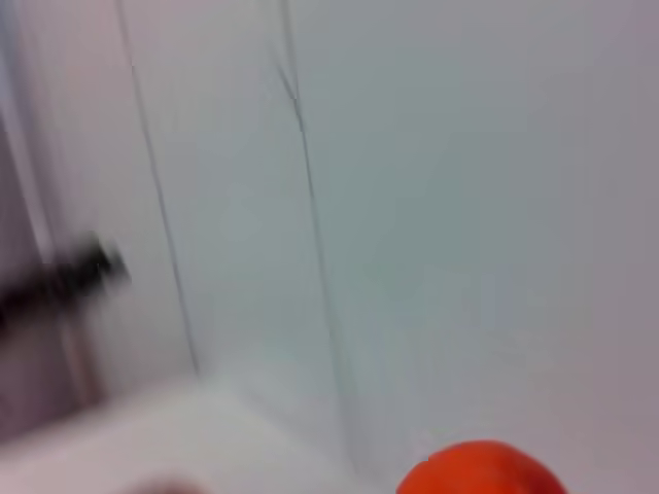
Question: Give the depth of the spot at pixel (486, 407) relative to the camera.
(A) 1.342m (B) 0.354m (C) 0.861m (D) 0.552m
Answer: B

